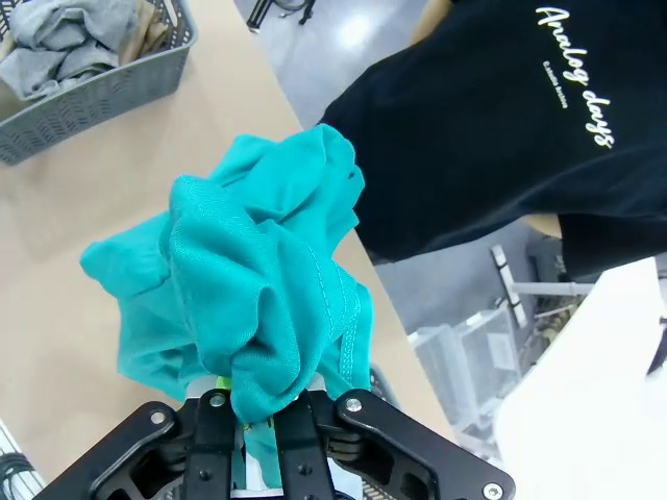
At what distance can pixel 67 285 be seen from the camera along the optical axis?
1.289 feet

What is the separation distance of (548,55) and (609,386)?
109.3 centimetres

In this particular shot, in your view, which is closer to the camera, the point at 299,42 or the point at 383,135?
the point at 383,135

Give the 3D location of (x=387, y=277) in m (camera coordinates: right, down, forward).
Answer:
(0.235, 0.090, 1.630)

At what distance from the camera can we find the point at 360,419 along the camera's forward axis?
9.3 centimetres

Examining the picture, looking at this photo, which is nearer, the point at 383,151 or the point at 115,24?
the point at 115,24

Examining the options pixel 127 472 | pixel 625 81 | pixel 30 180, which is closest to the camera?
pixel 127 472

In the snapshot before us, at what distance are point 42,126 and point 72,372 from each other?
0.998 feet

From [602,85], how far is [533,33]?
0.090 m

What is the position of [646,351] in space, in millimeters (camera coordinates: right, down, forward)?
(1245, 376, 1093)

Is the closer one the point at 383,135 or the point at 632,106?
the point at 632,106

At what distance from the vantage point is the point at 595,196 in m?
0.334

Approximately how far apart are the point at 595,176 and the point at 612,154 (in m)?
0.034

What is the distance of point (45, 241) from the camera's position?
1.258ft

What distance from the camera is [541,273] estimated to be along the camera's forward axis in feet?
6.628

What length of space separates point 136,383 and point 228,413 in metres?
0.407

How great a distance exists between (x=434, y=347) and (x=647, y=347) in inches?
37.03

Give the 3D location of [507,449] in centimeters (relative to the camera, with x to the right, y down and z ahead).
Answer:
(38.1, 42.2, 69.4)

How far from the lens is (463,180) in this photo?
17.20 inches

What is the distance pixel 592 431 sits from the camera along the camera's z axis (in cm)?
86.8

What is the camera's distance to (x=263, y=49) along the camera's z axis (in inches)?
56.61

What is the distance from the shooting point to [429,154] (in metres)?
0.461

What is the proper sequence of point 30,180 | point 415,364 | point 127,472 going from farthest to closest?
1. point 415,364
2. point 30,180
3. point 127,472
